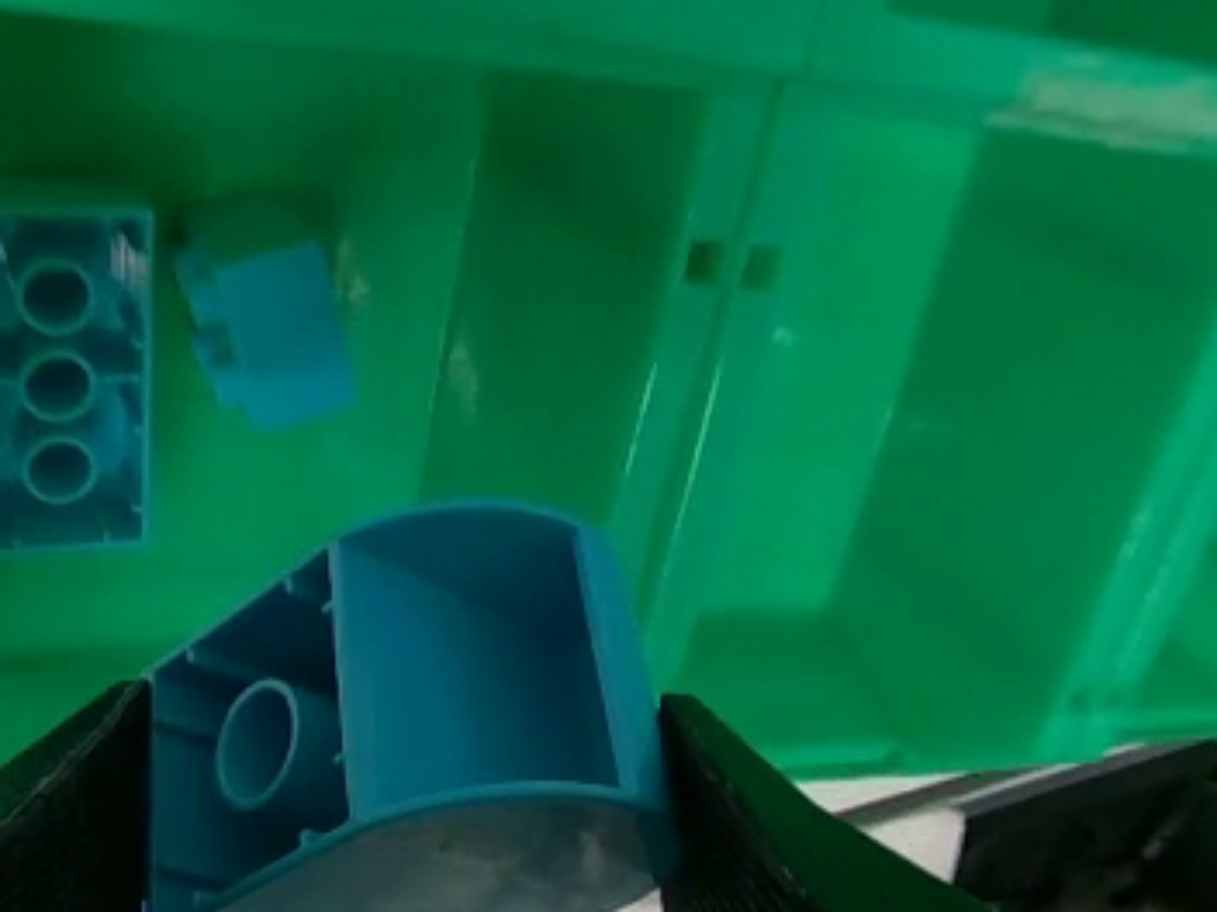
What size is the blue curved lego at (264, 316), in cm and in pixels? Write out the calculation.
Real size ~ 4.3 cm
Edge pixels: (237, 204), (292, 425)
Size in the image = sqrt((292 - 237)**2 + (425 - 204)**2) = 228 px
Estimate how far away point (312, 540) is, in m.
0.294
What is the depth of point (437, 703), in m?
0.126
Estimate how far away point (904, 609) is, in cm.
33.3
